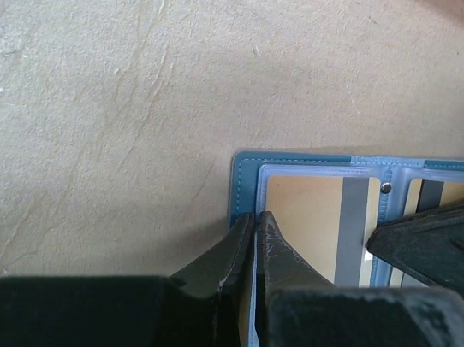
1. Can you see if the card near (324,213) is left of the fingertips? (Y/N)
N
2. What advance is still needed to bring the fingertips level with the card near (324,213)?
12 millimetres
